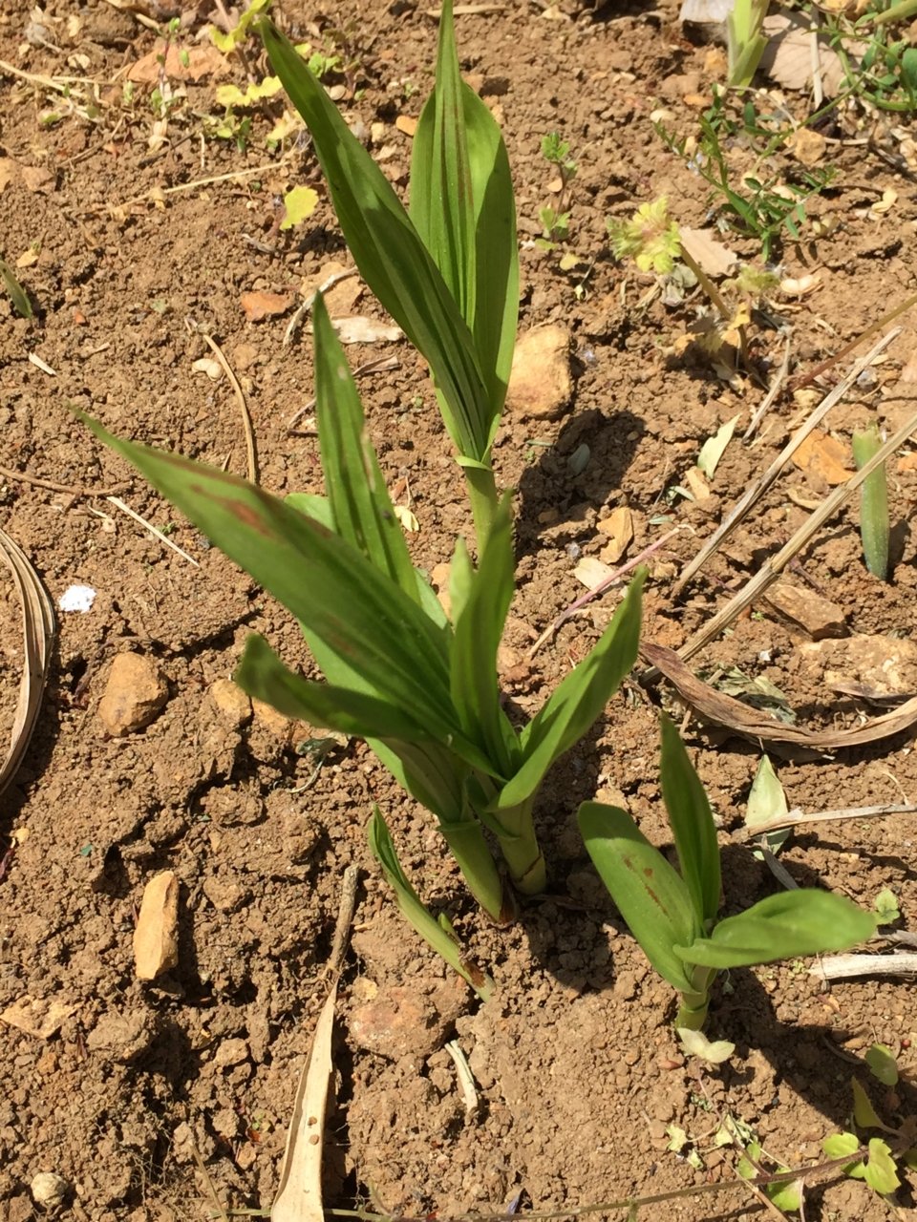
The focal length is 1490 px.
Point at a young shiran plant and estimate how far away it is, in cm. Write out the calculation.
Location: (695, 894)
Endpoints: (584, 803), (796, 957)
Apparent span = √((796 - 584)² + (957 - 803)²) = 262 px
Physical span ≈ 6.3 cm
Depth = focal length × physical span / apparent span = 1490 × 6.3 / 262 = 35.8 cm
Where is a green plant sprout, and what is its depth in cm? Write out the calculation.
Location: (395, 634)
Endpoints: (87, 419), (542, 889)
Apparent span = √((542 - 87)² + (889 - 419)²) = 654 px
Physical span ≈ 14.7 cm
Depth = focal length × physical span / apparent span = 1490 × 14.7 / 654 = 33.5 cm
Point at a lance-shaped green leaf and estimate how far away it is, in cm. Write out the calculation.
Location: (390, 253)
Endpoints: (266, 18), (489, 444)
Apparent span = √((489 - 266)² + (444 - 18)²) = 481 px
Physical span ≈ 12.9 cm
Depth = focal length × physical span / apparent span = 1490 × 12.9 / 481 = 40.0 cm
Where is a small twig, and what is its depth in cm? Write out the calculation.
Location: (778, 467)
Endpoints: (672, 597), (898, 327)
Apparent span = √((898 - 672)² + (597 - 327)²) = 352 px
Physical span ≈ 10.7 cm
Depth = focal length × physical span / apparent span = 1490 × 10.7 / 352 = 45.3 cm
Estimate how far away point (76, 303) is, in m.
0.538
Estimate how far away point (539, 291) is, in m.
0.518
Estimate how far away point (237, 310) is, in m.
0.533
